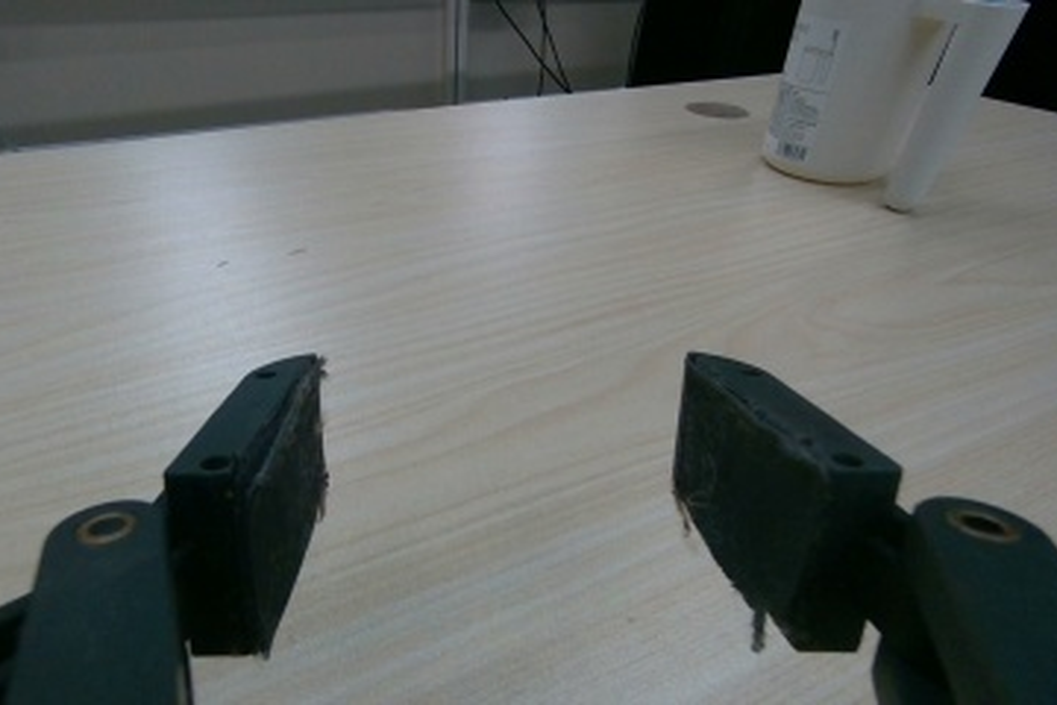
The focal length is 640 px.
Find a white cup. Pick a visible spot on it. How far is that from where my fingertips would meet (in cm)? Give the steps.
Where the fingertips would meet: at (506, 395), depth ~ 11.4 cm
White cup: at (891, 63), depth ~ 31.9 cm
Forward = object depth - fingertip depth = 31.9 - 11.4 = 20.5 cm
Right of the fingertips ~ 21.2 cm
Down from the fingertips ~ -15.4 cm
Straight-line distance = sqrt(forward**2 + right**2 + down**2) = sqrt(20.5**2 + 21.2**2 + (-15.4)**2) = 33.3 cm
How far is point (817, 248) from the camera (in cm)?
30.1
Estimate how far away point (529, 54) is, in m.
1.593
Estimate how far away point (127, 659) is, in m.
0.049
